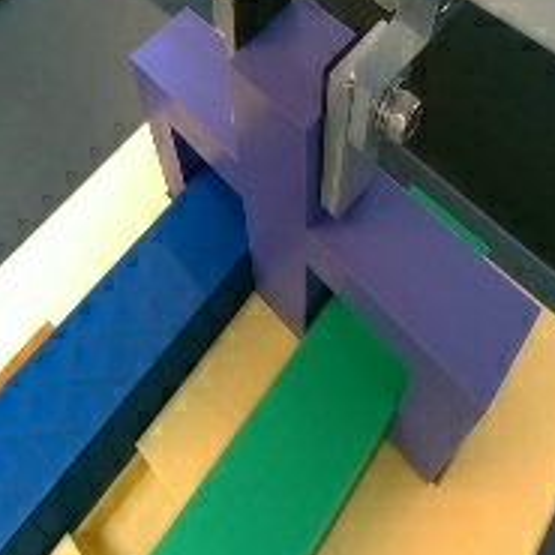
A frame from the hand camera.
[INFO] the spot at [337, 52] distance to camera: 129 millimetres
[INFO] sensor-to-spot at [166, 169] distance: 221 millimetres
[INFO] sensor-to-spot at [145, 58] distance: 183 millimetres
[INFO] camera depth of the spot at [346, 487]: 156 millimetres
